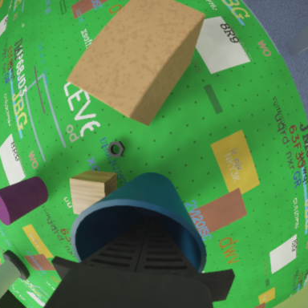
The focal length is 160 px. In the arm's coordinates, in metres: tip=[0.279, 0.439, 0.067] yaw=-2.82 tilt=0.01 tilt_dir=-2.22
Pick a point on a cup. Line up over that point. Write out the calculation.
Cup: at (128, 216)
Going straight down, the gripper lands at: (155, 200)
Error right in the image ≈ -0.027 m
Error up in the image ≈ -0.011 m
Image right, in the arm's axes = (cos(yaw), sin(yaw)) = (cos(-2.82), sin(-2.82)) = (-0.949, -0.316)
Image up, in the arm's axes = (-sin(yaw), cos(yaw)) = (0.316, -0.949)
Move = error right * image right + error up * image up = -0.027 * (-0.949, -0.316) + (-0.011) * (0.316, -0.949) = (0.022, 0.019) m
New position = tip + move = (0.279, 0.439) + (0.022, 0.019) = (0.301, 0.458) m
Distance to move = sqrt(0.022^2 + 0.019^2) = 0.029 m
Lined up already (within 0.02 m)? 0.029 >= 0.02, so no
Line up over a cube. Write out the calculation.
Cube: at (90, 188)
Going straight down, the gripper lands at: (155, 200)
Error right in the image ≈ -0.056 m
Error up in the image ≈ 0.024 m
Image right, in the arm's axes = (cos(yaw), sin(yaw)) = (cos(-2.82), sin(-2.82)) = (-0.949, -0.316)
Image up, in the arm's axes = (-sin(yaw), cos(yaw)) = (0.316, -0.949)
Move = error right * image right + error up * image up = -0.056 * (-0.949, -0.316) + 0.024 * (0.316, -0.949) = (0.061, -0.005) m
New position = tip + move = (0.279, 0.439) + (0.061, -0.005) = (0.340, 0.434) m
Distance to move = sqrt(0.061^2 + (-0.005)^2) = 0.061 m
Lined up already (within 0.02 m)? 0.061 >= 0.02, so no
